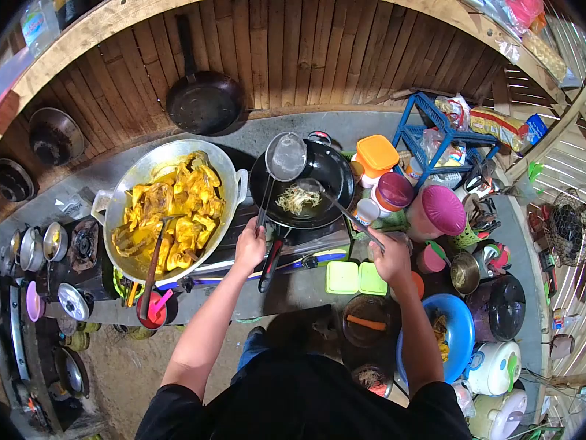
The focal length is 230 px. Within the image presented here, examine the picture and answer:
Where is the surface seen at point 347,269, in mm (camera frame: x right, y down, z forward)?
(186, 169, 742)

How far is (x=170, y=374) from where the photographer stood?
0.855 feet

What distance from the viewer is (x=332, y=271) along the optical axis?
2.434ft

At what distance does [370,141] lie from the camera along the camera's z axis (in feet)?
2.68

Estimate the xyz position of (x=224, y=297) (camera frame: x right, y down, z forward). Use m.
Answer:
(-0.127, 0.141, 0.384)

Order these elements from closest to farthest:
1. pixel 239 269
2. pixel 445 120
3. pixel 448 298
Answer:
pixel 239 269, pixel 445 120, pixel 448 298

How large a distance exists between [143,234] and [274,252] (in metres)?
0.46

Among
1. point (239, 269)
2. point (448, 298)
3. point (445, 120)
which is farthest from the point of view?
point (448, 298)

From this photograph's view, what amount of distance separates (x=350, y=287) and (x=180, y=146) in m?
0.75

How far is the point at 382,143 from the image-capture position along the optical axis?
2.668 ft

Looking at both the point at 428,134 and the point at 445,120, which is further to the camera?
the point at 428,134

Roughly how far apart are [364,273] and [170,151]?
0.80 metres

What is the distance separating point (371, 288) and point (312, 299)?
0.688 ft

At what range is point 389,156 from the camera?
80.2 centimetres

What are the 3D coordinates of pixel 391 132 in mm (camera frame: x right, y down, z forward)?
(428, -388, 872)

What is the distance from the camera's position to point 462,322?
63.0 cm

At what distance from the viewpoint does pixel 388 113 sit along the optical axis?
2.564 feet

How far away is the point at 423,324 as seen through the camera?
0.34 meters

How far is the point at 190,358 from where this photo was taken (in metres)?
0.30

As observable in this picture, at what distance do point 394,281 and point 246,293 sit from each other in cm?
55.1

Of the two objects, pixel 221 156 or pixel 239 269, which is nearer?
pixel 239 269

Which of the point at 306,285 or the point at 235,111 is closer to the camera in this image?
the point at 235,111

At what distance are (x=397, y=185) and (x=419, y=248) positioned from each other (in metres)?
0.27
